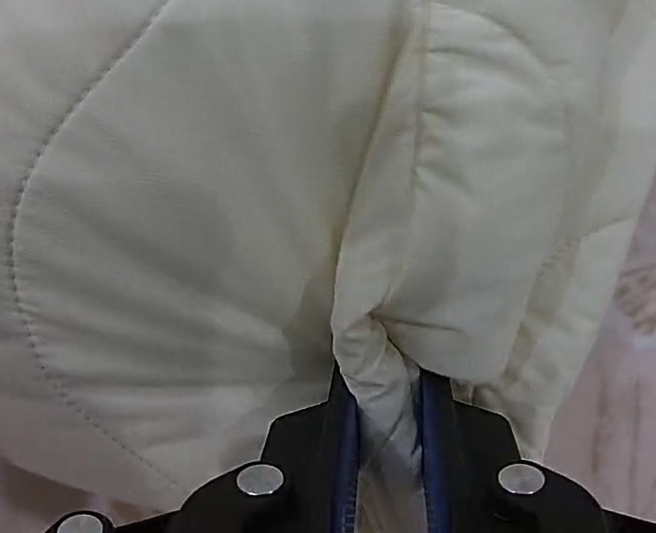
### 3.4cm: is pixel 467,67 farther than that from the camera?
Yes

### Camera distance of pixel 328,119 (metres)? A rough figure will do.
0.09m

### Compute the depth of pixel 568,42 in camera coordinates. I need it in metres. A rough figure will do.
0.08m

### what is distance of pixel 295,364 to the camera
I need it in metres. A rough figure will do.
0.11m

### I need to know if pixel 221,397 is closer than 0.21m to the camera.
Yes

